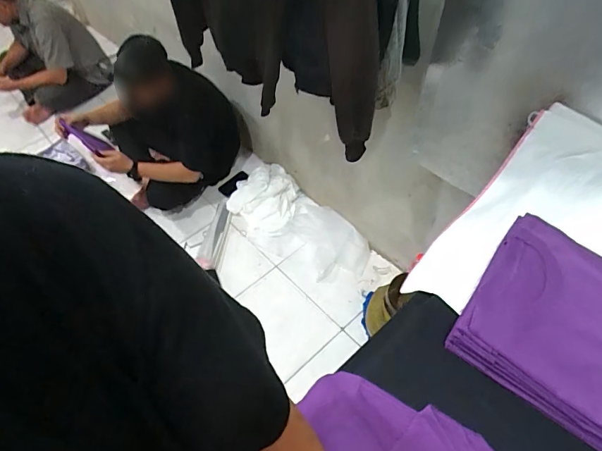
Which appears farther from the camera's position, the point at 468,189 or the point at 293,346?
the point at 293,346

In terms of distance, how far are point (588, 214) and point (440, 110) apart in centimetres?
56.8

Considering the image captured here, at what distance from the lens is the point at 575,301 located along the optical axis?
58.9 centimetres

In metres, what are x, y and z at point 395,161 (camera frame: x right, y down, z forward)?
(0.319, -0.216, 1.356)

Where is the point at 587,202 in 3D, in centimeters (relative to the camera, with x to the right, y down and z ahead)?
(57.7, -4.6, 80.7)

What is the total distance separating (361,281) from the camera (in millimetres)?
1605

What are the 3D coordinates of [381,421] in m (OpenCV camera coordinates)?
(0.115, 0.279, 0.570)

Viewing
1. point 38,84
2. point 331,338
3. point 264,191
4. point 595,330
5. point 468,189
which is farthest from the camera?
point 38,84

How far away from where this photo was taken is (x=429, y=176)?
1.313 m

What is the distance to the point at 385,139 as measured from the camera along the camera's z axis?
128.4 centimetres

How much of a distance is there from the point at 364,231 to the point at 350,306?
34.9 cm

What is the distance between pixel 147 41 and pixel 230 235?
32.15 inches

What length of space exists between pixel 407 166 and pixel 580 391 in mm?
904

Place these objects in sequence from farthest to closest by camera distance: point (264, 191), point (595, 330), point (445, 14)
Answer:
point (264, 191), point (445, 14), point (595, 330)

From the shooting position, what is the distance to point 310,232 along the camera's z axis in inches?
65.44

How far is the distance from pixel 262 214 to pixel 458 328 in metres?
1.241

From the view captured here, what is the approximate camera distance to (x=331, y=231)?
5.453ft

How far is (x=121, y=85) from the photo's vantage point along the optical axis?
70.95 inches

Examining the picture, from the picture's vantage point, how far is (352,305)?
1555 mm

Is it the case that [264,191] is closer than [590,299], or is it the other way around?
[590,299]

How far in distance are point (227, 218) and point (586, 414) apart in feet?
4.807

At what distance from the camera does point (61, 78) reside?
1949 millimetres

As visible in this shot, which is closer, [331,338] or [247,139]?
[331,338]
